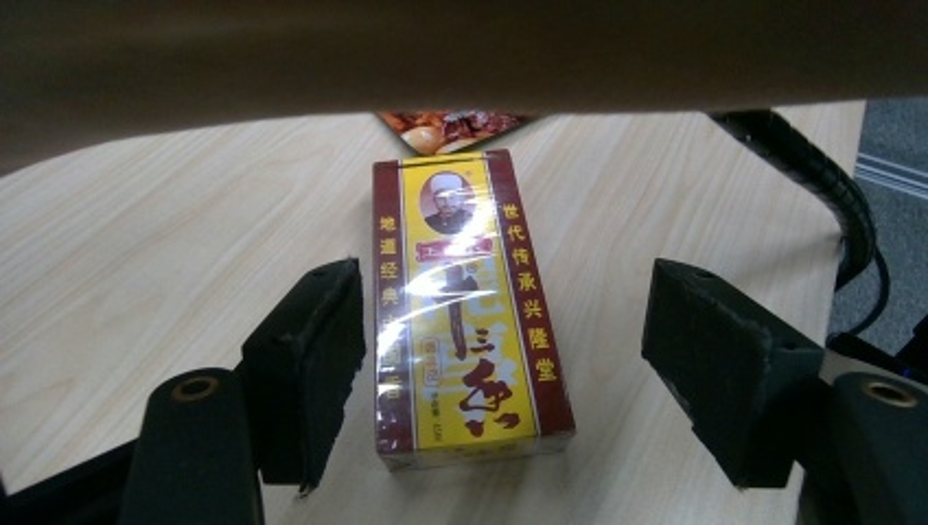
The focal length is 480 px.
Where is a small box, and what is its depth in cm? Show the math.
Position in the image: (467, 313)
Edges: (377, 317), (542, 299)
Apparent size = sqrt((542 - 377)^2 + (317 - 299)^2) = 166 px
True size: about 5.6 cm
Depth = focal length * true size / apparent size = 480 * 5.6 / 166 = 16.2 cm
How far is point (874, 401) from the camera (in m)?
0.06
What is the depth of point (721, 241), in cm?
20.3
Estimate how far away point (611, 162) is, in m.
0.23
